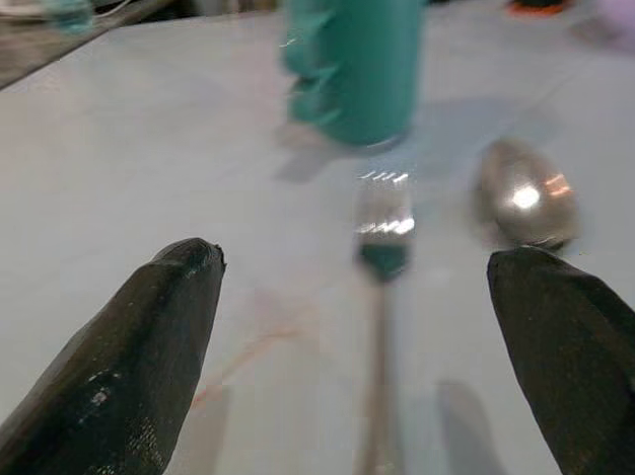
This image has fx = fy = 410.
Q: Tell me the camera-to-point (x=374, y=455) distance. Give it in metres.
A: 0.11
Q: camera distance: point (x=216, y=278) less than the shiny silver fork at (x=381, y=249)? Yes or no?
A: yes
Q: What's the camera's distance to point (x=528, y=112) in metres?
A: 0.26
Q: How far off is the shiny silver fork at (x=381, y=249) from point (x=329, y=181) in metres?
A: 0.06
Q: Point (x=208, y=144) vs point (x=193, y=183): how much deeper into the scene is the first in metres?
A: 0.04
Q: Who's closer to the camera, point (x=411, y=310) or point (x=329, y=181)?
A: point (x=411, y=310)
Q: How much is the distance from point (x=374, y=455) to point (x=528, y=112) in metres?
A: 0.24
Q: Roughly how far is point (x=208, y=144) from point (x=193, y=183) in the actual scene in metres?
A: 0.05
